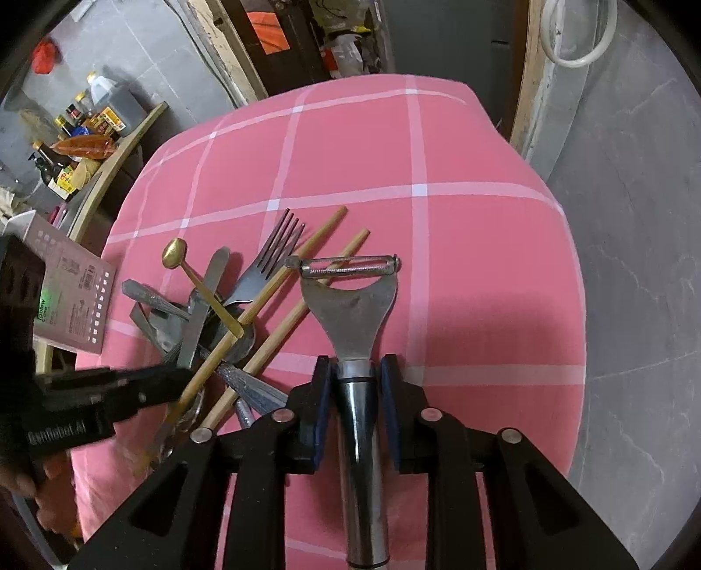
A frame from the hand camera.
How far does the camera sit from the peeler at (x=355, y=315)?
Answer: That's 12.9 centimeters.
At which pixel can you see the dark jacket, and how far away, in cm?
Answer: There isn't a dark jacket in this view.
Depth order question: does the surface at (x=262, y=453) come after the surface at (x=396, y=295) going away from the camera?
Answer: No.
